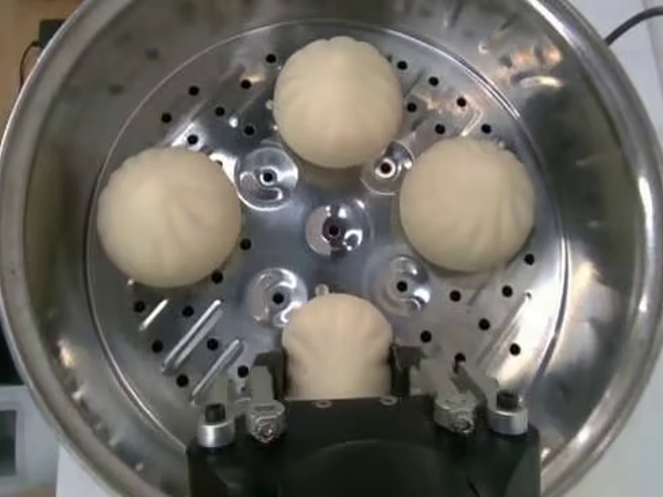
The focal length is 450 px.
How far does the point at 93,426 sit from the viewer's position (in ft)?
0.576

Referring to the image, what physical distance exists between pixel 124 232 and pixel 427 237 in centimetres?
15.4

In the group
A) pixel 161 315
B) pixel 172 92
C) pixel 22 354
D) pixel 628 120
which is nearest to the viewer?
pixel 22 354

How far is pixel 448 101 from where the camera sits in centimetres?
28.8

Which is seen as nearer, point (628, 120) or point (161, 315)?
point (628, 120)

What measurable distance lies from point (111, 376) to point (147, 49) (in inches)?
7.12

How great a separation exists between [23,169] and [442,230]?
19.9cm

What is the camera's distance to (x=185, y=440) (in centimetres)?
22.0

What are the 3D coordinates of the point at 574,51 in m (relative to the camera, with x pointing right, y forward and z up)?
(0.120, 0.223, 0.097)

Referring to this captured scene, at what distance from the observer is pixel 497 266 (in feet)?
0.867

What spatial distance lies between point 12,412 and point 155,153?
830mm

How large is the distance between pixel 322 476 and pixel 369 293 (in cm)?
13.9

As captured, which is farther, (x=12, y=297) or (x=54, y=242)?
(x=54, y=242)

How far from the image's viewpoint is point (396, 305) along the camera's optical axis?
10.08 inches

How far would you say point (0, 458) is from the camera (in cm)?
77.7

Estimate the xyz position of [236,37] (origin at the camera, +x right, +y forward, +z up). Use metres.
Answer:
(-0.060, 0.282, 0.134)

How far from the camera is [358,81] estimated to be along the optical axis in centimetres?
22.7

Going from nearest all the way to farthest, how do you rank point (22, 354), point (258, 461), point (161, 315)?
point (258, 461) → point (22, 354) → point (161, 315)

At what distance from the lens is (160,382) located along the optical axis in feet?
0.766

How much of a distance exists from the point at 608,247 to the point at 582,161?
0.048m

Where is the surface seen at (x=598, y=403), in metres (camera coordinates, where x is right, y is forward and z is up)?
(0.110, 0.184, -0.064)

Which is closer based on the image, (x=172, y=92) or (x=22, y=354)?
(x=22, y=354)

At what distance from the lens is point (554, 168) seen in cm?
25.8
